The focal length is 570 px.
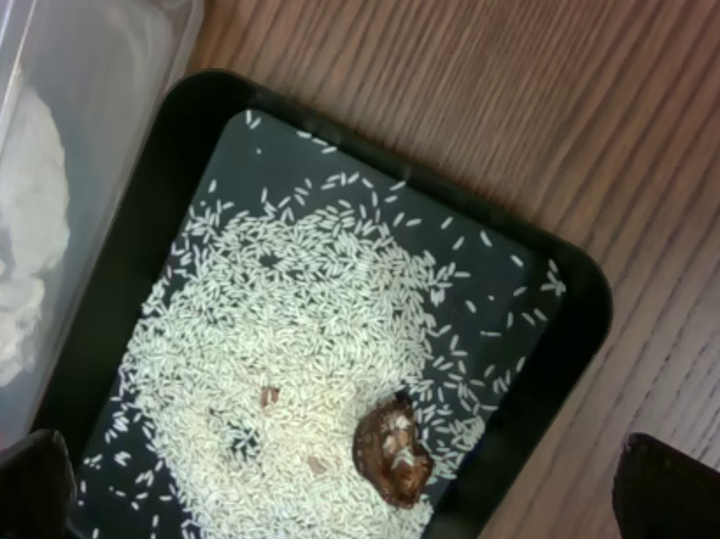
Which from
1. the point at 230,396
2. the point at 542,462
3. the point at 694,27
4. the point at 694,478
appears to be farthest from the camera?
the point at 230,396

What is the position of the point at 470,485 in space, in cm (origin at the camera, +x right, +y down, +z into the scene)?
(4.9, 9.6, 25.6)

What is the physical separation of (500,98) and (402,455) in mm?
157

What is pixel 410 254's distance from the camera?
0.816ft

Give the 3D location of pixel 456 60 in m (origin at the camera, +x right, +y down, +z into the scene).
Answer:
(0.040, -0.087, 0.234)

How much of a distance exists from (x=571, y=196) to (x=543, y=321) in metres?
0.053

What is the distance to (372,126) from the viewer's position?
244mm

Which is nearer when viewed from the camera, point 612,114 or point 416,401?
point 612,114

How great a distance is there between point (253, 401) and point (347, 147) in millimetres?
128

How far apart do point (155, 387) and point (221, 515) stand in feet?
0.237

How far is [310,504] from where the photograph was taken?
27.4 centimetres

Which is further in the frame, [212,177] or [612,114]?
[212,177]

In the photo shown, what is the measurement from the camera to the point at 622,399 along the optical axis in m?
0.241

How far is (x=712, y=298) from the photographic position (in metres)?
0.229

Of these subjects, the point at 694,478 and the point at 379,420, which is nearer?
the point at 694,478

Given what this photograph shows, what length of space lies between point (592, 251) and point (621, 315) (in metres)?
0.029

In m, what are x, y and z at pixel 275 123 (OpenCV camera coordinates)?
(-0.038, -0.066, 0.252)

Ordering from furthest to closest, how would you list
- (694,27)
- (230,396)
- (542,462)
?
(230,396)
(542,462)
(694,27)

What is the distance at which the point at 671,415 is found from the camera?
23.8 cm

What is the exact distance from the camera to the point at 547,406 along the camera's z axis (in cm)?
22.6

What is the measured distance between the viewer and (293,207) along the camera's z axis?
0.839 ft

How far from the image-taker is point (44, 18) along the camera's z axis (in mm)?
256

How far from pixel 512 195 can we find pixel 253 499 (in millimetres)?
189
